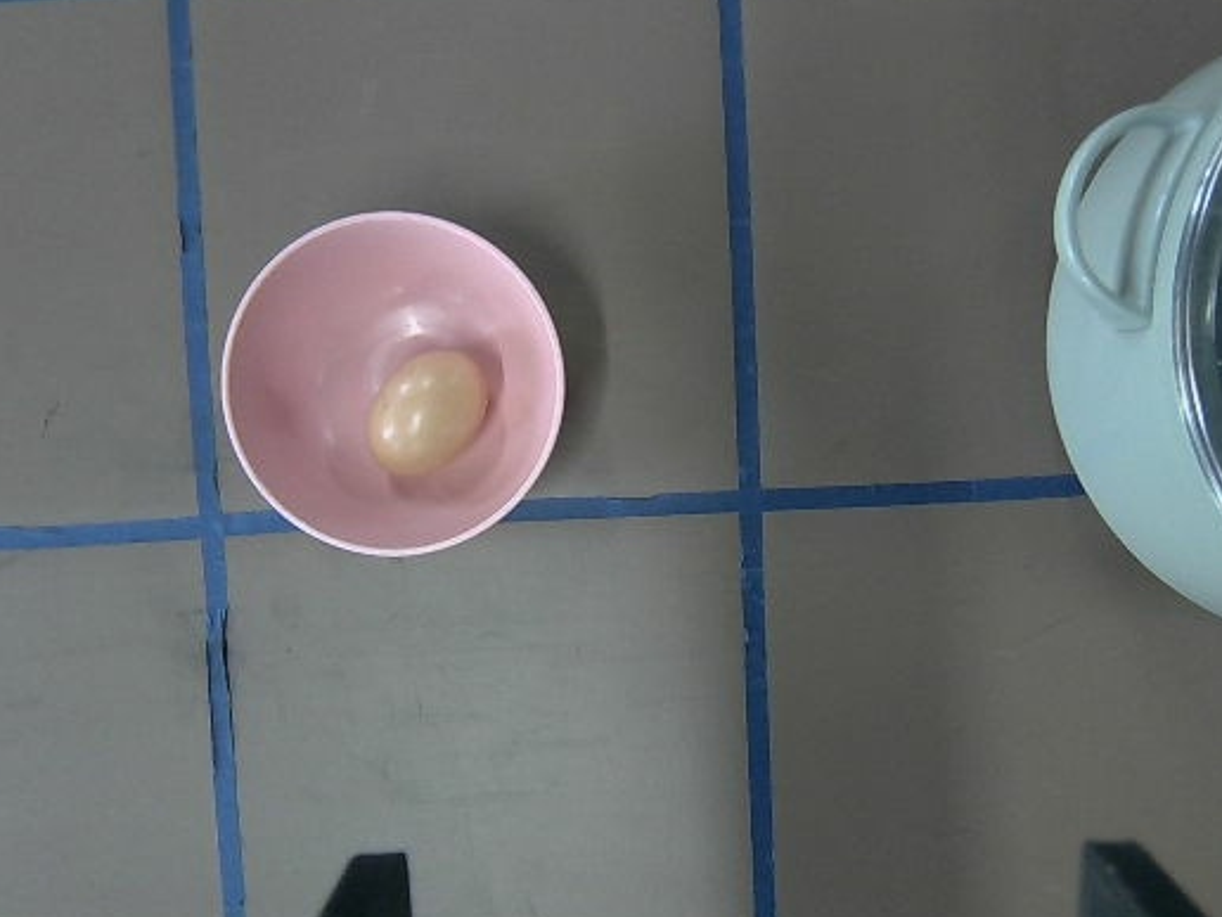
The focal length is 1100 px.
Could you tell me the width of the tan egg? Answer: 5.9 centimetres
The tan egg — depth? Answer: 46.1 centimetres
